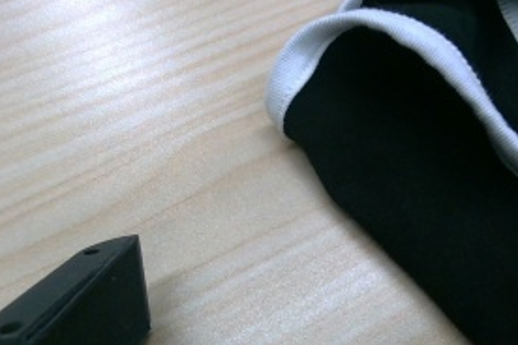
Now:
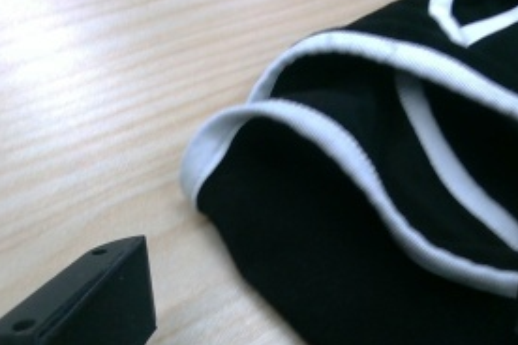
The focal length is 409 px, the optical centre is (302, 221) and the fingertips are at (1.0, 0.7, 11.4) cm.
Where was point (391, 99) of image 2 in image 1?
[492, 16]
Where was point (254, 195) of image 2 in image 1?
[346, 119]
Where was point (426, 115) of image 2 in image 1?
out of view
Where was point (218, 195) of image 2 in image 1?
[307, 117]
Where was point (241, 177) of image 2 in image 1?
[331, 96]
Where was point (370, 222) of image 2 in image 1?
[476, 147]
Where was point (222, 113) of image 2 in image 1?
[313, 24]
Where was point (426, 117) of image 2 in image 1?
out of view
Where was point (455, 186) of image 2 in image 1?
out of view
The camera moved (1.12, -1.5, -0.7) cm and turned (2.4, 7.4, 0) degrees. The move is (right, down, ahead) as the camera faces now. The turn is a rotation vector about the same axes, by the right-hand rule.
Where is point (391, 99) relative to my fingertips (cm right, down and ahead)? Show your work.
Match in image 1: (492, 16)
Lens distortion: small
Without the rotation = (492, 16) rotated by (-2.4, -7.4, 0) degrees = (428, 46)
Disparity in y = 46 − 99 = -53 px
Pixels from centre = 46 − 221 = -175 px
Depth = (focal length × move down − pixels from centre × move ahead) / disparity = (409 × (-1.5) − (-175) × (-0.7)) / (-53) = (-613.5 − 122.5) / (-53) = -736 / (-53) = 13.9 cm
Right of the camera = (x − centre x) × depth / focal length = (391 − 302) × 13.9 / 409 = 3.0 cm
Down from the camera = (y − centre y) × depth / focal length = (99 − 221) × 13.9 / 409 = -4.1 cm
From the fingertips = (right, down, depth) − fingertips = (3.0, -4.1, 13.9) − (1.0, 0.7, 11.4) = (2.0, -4.8, 2.5) cm
If I closed now, would that point be between the fingertips? no
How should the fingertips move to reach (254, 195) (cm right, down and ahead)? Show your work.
Match in image 1: (346, 119)
Lens distortion: small
Without the rotation = (346, 119) rotated by (-2.4, -7.4, 0) degrees = (293, 138)
Disparity in y = 138 − 195 = -57 px
Pixels from centre = 138 − 221 = -83 px
Depth = (focal length × move down − pixels from centre × move ahead) / disparity = (409 × (-1.5) − (-83) × (-0.7)) / (-57) = (-613.5 − 58.1) / (-57) = -671.6 / (-57) = 11.8 cm
Right of the camera = (x − centre x) × depth / focal length = (254 − 302) × 11.8 / 409 = -1.4 cm
Down from the camera = (y − centre y) × depth / focal length = (195 − 221) × 11.8 / 409 = -0.8 cm
From the fingertips = (right, down, depth) − fingertips = (-1.4, -0.8, 11.8) − (1.0, 0.7, 11.4) = (-2.4, -1.5, 0.4) cm
If I closed now, would that point be between the fingertips? maybe
